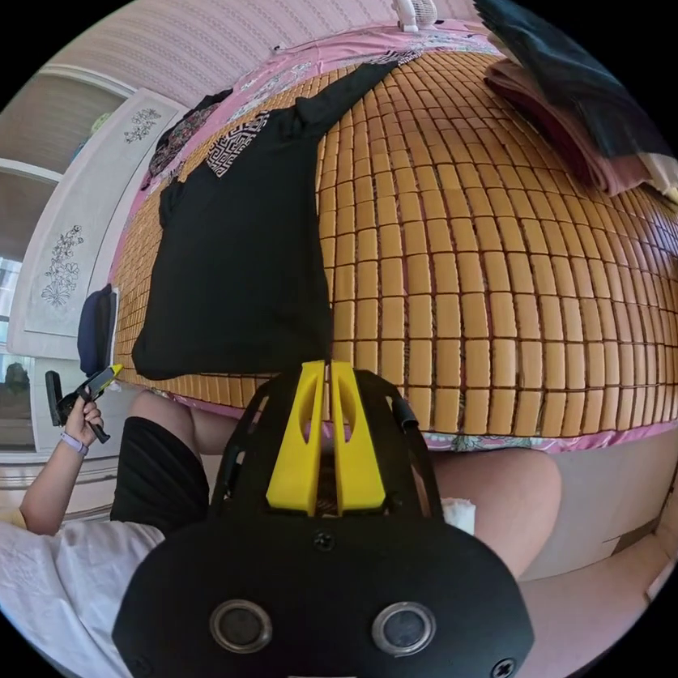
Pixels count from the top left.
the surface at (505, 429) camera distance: 145 millimetres.
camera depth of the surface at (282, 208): 269 millimetres.
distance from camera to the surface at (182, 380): 309 millimetres.
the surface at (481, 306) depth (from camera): 168 millimetres.
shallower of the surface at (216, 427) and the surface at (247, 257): The surface at (247, 257).
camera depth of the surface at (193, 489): 303 millimetres.
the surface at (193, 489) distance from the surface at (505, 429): 478 millimetres.
